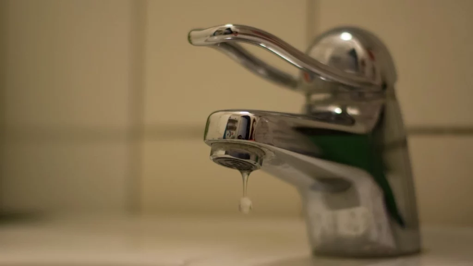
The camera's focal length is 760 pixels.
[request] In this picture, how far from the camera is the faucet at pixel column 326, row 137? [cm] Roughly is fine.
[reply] 37 cm
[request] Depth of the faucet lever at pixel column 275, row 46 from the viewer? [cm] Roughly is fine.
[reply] 35 cm
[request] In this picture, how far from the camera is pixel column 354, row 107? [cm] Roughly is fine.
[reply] 38 cm
